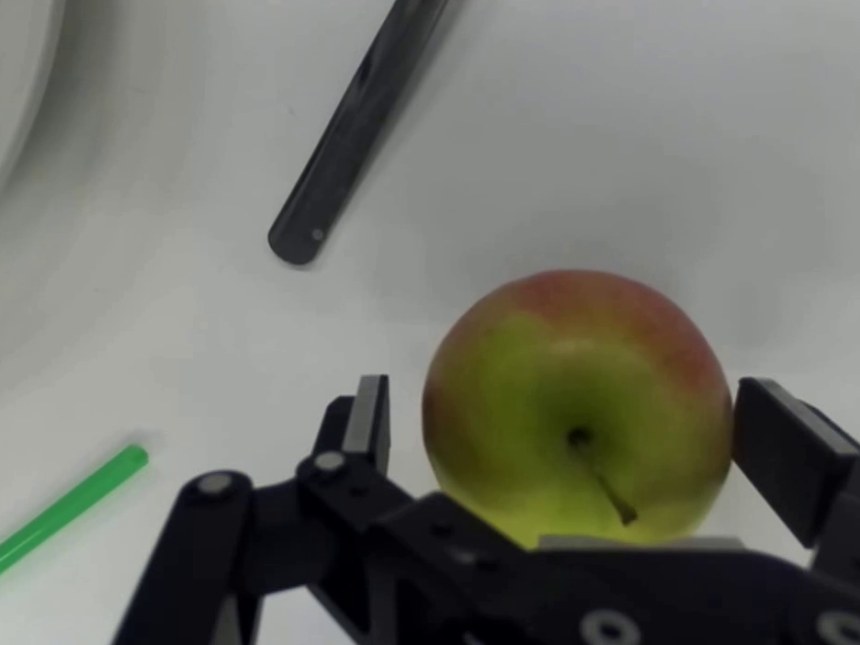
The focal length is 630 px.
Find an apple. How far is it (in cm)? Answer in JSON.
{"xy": [579, 402], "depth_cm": 12.8}
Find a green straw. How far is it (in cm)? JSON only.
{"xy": [118, 469], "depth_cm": 20.0}
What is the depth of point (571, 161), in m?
0.175
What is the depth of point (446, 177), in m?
0.180
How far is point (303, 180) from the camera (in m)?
0.182
